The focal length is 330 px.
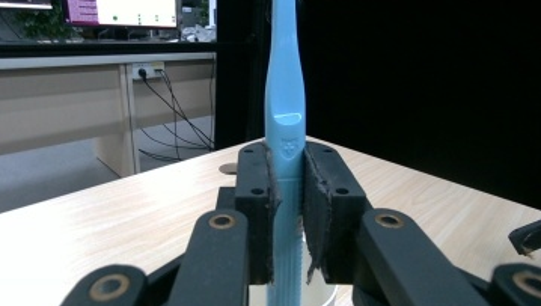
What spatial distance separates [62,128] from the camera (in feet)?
4.368

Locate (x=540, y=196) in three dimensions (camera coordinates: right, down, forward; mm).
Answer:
(742, 120, 923)

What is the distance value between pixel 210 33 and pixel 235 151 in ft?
4.596

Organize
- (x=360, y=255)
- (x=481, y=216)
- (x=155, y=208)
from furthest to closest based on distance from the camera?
(x=481, y=216), (x=155, y=208), (x=360, y=255)

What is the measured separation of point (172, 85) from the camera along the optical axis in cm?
161.3

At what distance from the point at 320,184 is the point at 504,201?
1.787ft

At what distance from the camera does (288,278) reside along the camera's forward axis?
10.0 centimetres

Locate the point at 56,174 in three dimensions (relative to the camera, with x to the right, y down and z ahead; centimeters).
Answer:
(-108.7, 10.7, 161.6)

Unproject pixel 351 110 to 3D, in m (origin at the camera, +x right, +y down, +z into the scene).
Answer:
(0.311, -0.162, 1.264)

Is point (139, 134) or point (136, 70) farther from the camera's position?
point (139, 134)

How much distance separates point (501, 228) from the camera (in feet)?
1.429

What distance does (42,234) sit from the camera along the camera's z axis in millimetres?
361

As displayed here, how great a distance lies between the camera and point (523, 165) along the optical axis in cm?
92.8

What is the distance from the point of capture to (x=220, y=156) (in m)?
0.602

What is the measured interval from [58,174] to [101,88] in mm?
580

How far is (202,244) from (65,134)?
5.064 feet

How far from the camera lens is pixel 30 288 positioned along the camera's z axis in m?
0.290

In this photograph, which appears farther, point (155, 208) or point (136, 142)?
point (136, 142)

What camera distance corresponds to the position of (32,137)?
1.268 metres

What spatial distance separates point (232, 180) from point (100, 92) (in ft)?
3.752

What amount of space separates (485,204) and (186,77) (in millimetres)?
1454

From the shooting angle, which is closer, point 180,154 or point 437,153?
point 437,153

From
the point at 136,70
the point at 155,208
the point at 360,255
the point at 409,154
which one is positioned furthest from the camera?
the point at 136,70
